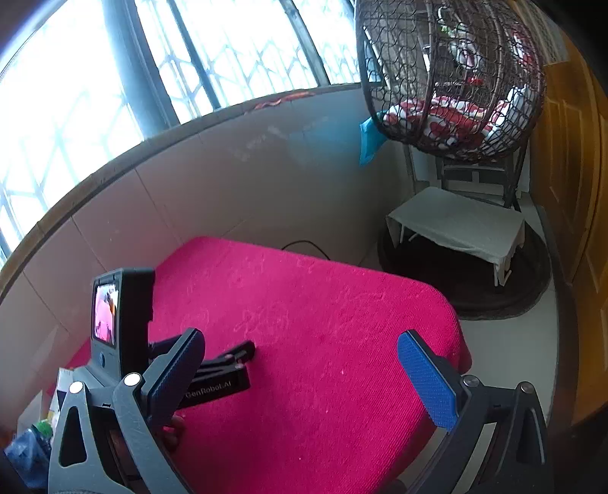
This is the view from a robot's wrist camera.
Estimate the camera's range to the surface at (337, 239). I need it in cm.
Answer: Around 107.0 centimetres.
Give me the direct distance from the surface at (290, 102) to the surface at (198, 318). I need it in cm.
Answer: Around 80.0 centimetres.
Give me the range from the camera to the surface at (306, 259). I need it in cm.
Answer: Around 31.6 centimetres.
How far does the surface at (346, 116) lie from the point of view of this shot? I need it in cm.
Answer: Around 97.0 centimetres.
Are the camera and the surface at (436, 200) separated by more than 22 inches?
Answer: Yes.
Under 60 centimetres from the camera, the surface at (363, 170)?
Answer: No.
